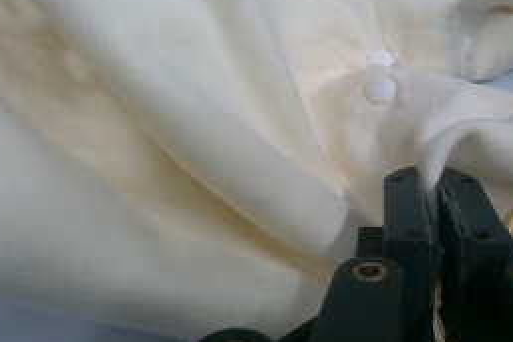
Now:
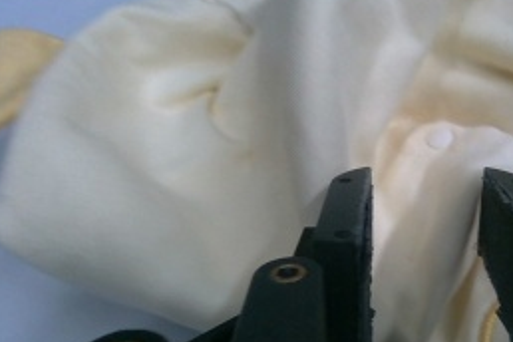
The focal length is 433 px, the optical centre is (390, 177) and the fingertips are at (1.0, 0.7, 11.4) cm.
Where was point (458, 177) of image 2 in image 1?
[414, 141]
